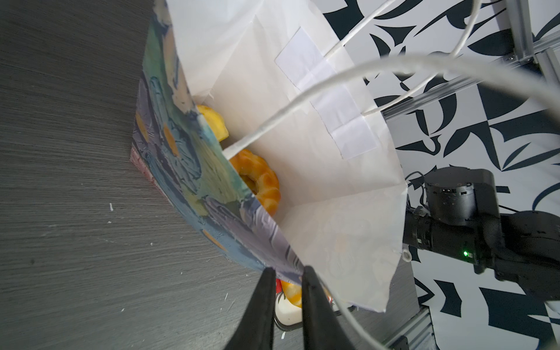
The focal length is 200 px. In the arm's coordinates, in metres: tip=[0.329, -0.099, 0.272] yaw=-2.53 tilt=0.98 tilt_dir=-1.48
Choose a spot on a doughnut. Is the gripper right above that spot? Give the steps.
Doughnut: pixel (255, 173)
Going straight down, the gripper lands at: (178, 255)
Offset right in the image ≈ 0.070 m
Offset up in the image ≈ 0.108 m
Image right, in the arm's axes = (cos(yaw), sin(yaw)) = (cos(-2.53), sin(-2.53)) = (-0.819, -0.574)
Image up, in the arm's axes = (-sin(yaw), cos(yaw)) = (0.574, -0.819)
Move = offset right * image right + offset up * image up = 0.070 * (-0.819, -0.574) + 0.108 * (0.574, -0.819) = (0.005, -0.129) m
New position = tip + move = (0.329, -0.099) + (0.005, -0.129) = (0.334, -0.228) m
Distance to move = sqrt(0.005^2 + (-0.129)^2) = 0.129 m
Lined up (within 0.02 m)? 0.129 >= 0.02, so no
